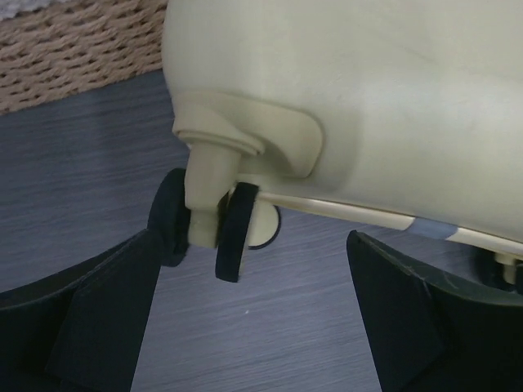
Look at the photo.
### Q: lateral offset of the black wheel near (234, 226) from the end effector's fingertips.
left by 0.009 m

